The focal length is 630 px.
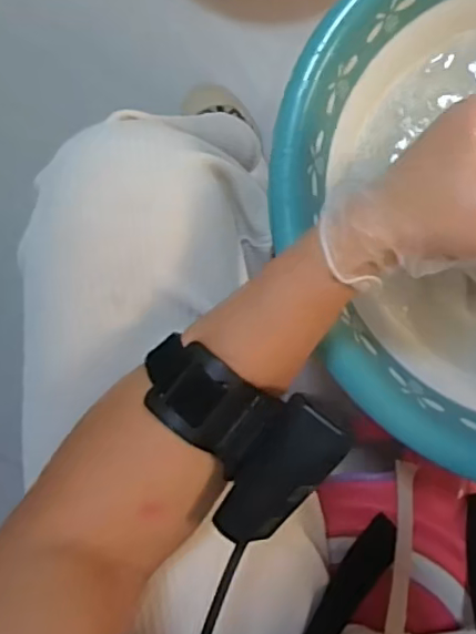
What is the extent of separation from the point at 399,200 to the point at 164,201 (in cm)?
13.0

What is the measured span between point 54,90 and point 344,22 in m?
0.923

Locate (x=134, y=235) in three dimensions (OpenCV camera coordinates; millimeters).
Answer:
(-49, -45, 332)

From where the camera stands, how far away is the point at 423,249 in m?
0.266

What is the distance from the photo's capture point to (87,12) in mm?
1163

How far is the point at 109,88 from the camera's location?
1.249m

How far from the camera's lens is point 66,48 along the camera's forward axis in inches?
46.09

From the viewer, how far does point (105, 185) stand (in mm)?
334

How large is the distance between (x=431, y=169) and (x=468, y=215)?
28mm

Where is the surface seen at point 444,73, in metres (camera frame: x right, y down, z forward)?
(0.162, -0.194, 0.451)

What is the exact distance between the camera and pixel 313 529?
18.10 inches

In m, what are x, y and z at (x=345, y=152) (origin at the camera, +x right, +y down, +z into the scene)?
(0.082, -0.127, 0.456)

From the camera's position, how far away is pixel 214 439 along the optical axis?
0.304 meters

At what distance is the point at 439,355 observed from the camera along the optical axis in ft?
1.570

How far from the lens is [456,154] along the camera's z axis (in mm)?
257
